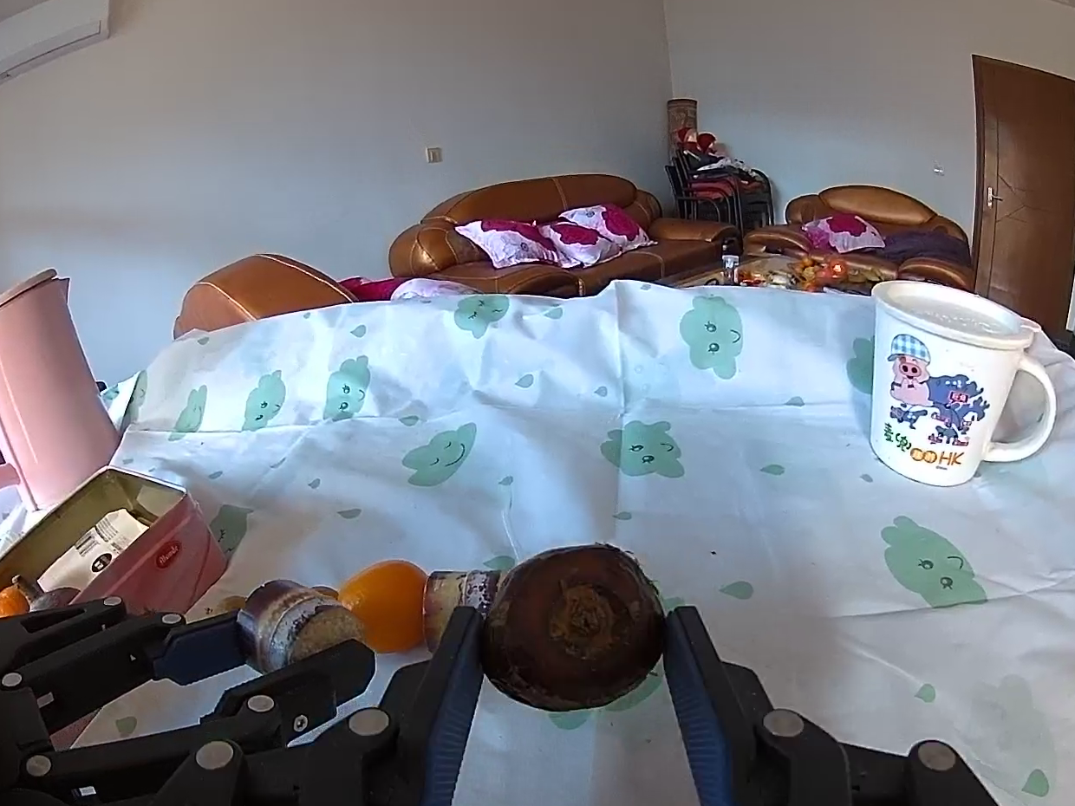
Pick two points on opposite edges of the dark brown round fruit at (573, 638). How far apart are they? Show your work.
True span ≈ 3.6 cm
Edges: (573, 548), (573, 709)
Span in pixels = 709 - 548 = 161 px
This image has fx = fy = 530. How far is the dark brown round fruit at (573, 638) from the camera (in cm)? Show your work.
Distance from the camera = focal length × true span / span in pixels = 530 × 3.6 / 161 = 11.9 cm
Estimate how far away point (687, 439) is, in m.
0.308
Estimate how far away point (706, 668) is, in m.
0.088
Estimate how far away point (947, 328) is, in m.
0.200
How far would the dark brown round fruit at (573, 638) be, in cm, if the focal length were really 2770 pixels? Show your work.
Distance from the camera = focal length × true span / span in pixels = 2770 × 3.6 / 161 = 61.9 cm
